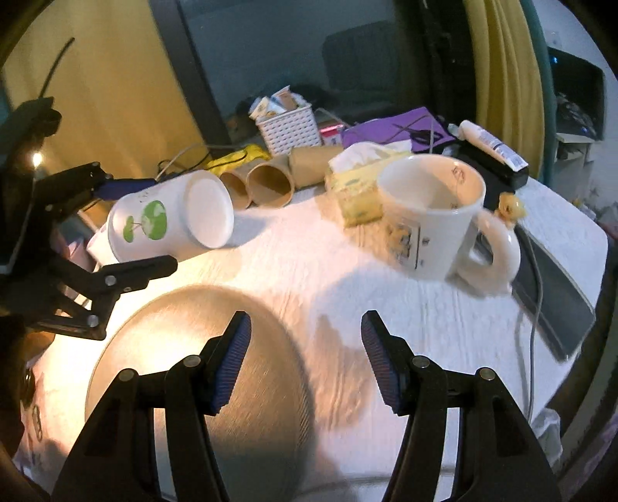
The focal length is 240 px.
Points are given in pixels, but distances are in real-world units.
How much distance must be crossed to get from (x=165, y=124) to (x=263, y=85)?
28.0cm

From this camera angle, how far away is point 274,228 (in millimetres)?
322

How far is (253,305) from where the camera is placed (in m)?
0.232

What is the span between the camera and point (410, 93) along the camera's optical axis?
29.65 inches

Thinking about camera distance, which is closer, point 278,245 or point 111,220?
point 111,220

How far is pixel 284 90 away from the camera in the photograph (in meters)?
0.386

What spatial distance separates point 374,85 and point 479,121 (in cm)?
41.8

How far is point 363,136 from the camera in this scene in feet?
1.256

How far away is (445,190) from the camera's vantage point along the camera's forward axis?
206 mm

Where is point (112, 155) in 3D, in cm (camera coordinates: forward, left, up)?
(32.3, 38.2, 19.2)

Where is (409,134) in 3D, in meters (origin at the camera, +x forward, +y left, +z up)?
(0.353, -0.181, 0.206)

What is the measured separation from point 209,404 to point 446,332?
175 mm

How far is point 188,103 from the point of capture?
13.85 inches

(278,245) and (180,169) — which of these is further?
(180,169)

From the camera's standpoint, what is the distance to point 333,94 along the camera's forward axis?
24.46 inches

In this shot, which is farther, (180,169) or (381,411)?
(180,169)

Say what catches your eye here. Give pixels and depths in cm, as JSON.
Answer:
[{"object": "white tablecloth", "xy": [348, 278], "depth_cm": 22.8}, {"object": "wooden board", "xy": [174, 328], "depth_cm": 23.3}]

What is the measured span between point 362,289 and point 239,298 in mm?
128
